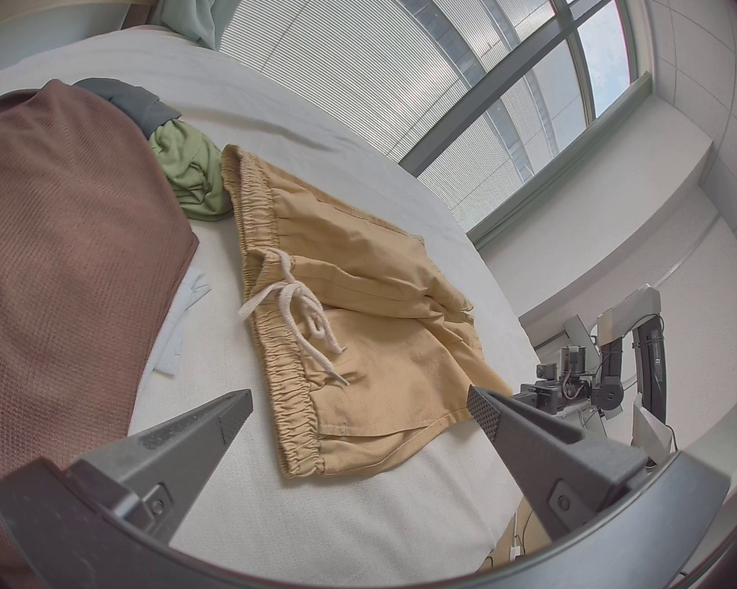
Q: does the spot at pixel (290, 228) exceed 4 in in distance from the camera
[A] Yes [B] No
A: A
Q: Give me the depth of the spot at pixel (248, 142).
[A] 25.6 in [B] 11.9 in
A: B
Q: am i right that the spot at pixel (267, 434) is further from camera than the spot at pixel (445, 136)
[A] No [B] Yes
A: A
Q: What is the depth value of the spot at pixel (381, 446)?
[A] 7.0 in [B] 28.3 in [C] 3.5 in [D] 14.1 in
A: A
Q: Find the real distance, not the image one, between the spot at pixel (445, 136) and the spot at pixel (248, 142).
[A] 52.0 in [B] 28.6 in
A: A
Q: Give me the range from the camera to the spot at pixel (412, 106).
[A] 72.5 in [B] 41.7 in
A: B
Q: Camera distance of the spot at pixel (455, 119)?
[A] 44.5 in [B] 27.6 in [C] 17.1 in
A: A
